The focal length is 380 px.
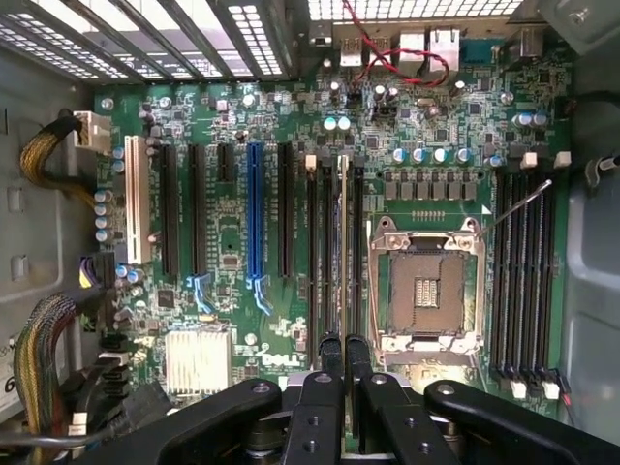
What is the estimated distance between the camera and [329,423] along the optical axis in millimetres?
84

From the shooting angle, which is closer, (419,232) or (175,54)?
(175,54)

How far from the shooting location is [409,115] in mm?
252

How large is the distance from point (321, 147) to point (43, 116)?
174mm

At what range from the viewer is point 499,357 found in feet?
0.83

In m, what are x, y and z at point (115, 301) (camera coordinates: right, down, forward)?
(-0.139, 0.047, 0.272)

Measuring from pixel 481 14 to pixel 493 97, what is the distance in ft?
0.19

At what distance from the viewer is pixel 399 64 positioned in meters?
0.23

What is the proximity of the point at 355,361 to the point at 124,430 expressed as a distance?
0.530ft

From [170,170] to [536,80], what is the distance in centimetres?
24.9

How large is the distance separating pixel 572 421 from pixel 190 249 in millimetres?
277

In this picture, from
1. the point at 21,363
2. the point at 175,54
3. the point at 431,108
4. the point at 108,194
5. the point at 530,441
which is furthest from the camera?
the point at 108,194

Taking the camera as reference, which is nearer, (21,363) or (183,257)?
(21,363)

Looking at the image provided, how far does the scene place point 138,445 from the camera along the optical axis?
77 mm

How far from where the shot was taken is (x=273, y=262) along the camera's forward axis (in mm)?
265

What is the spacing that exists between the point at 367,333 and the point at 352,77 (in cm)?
17.4

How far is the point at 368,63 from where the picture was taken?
0.24 metres

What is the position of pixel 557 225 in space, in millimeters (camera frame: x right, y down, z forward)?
(164, -8, 250)

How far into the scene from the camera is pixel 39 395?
19.7 cm

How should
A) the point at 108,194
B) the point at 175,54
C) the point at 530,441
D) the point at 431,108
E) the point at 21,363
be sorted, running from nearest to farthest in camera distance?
the point at 530,441 < the point at 21,363 < the point at 175,54 < the point at 431,108 < the point at 108,194

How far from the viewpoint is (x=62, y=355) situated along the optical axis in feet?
0.83

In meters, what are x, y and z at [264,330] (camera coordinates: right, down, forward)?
(-0.031, 0.066, 0.269)
